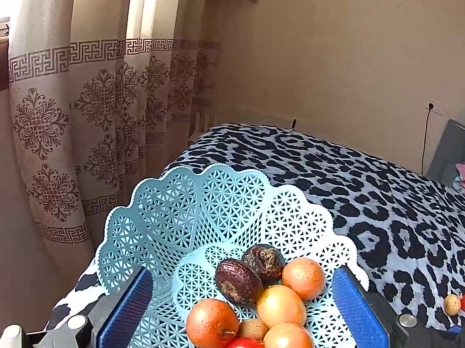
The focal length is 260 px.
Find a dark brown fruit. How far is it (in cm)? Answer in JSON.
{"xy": [237, 281], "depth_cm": 18.8}
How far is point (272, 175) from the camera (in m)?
0.381
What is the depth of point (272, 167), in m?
0.404
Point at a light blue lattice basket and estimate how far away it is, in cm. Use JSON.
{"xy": [181, 222], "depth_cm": 24.3}
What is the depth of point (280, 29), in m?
1.327
